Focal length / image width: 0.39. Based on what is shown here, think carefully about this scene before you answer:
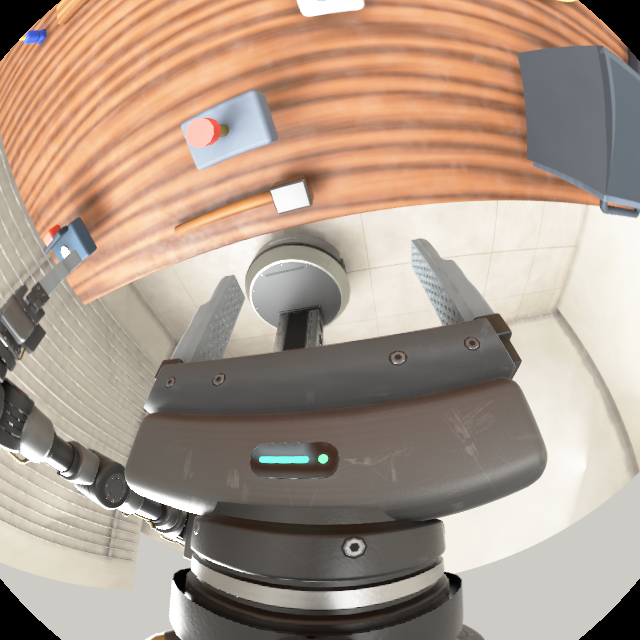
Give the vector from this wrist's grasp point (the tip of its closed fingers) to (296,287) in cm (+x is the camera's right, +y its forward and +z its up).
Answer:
(-11.4, 103.0, 12.5)

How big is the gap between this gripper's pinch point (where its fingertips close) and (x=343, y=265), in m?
1.128

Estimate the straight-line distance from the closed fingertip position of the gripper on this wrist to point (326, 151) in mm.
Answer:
349

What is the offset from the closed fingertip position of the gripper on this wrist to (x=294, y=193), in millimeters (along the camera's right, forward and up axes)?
(-43, 222, 177)

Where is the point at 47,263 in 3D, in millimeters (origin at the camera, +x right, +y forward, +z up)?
(-1566, 769, 325)

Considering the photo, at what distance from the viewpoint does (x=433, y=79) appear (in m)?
0.252

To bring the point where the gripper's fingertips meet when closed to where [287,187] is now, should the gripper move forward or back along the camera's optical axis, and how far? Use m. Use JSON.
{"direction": "forward", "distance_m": 0.215}

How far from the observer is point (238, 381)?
0.214 feet

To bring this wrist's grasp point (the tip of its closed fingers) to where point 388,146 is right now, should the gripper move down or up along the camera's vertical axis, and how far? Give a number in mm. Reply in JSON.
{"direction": "up", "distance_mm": 280}

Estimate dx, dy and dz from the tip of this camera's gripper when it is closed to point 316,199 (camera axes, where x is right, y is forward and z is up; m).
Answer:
(-0.008, 0.288, 0.200)

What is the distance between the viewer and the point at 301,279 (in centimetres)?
114.7

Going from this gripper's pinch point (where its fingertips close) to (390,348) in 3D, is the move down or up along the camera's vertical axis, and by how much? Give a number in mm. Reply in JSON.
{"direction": "down", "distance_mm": 39}

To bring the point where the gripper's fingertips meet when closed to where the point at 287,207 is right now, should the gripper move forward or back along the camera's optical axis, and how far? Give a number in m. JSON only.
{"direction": "forward", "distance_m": 0.240}

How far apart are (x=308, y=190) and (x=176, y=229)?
0.304m

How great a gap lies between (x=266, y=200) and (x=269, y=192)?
1.6 cm

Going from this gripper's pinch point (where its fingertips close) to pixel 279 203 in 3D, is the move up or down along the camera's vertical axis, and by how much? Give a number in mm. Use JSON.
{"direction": "up", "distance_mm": 166}

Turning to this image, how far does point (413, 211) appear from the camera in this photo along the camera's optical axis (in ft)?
3.702

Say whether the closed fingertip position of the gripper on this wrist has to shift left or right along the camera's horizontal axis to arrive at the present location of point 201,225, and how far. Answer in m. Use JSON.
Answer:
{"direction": "left", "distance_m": 0.247}

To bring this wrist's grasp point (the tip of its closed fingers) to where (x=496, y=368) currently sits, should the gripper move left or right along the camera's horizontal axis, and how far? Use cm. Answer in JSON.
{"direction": "right", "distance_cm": 4.2}

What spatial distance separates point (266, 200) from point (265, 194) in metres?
0.012
